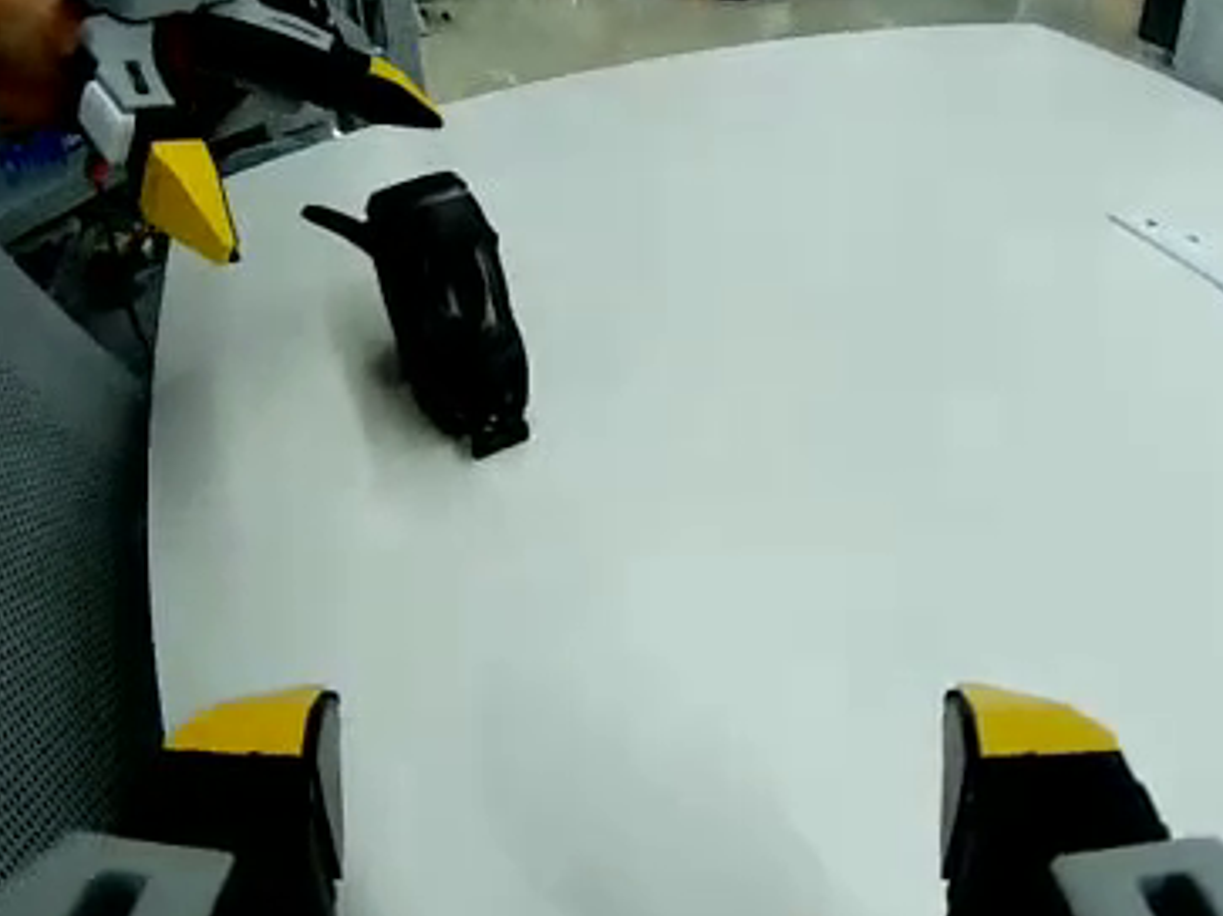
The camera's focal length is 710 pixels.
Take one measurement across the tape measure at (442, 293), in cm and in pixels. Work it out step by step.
Physical size ≈ 11.3 cm
Endpoints: (380, 190), (528, 435)
Size in pixels = √((528 − 380)² + (435 − 190)²) = 286 px
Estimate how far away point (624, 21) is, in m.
3.925
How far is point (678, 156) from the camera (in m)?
0.478
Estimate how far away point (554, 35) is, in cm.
373.2
